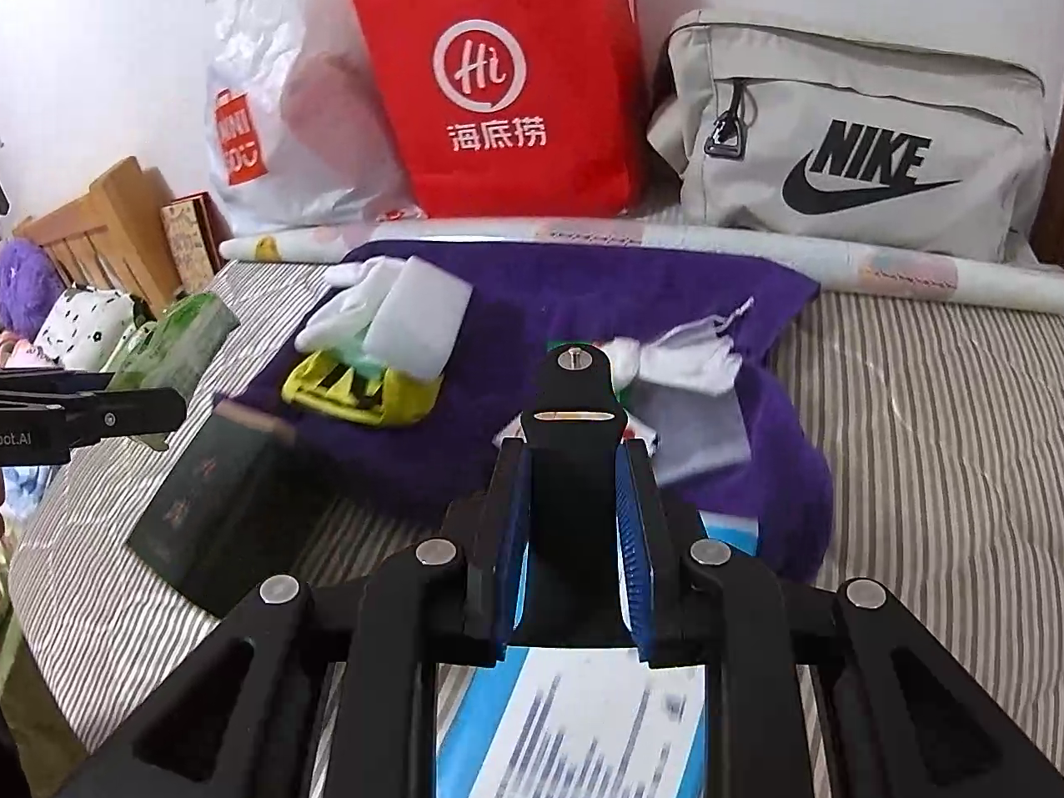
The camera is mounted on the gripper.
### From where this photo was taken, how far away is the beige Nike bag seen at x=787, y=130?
33 centimeters

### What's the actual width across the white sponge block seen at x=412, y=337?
5 centimeters

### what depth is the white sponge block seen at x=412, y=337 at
29 centimeters

